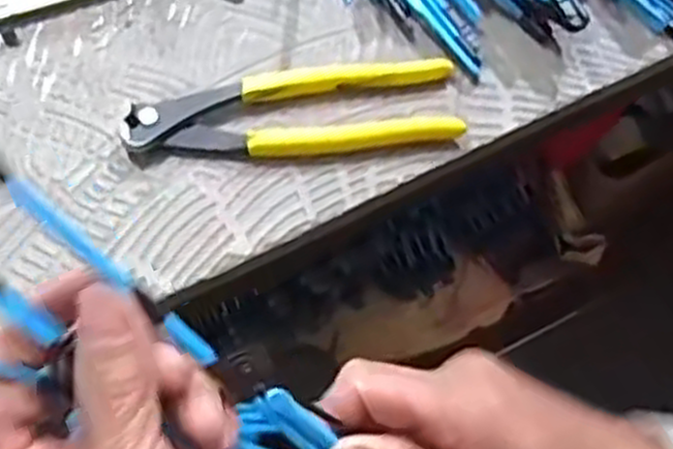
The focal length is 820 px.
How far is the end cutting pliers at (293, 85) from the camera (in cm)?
41.4
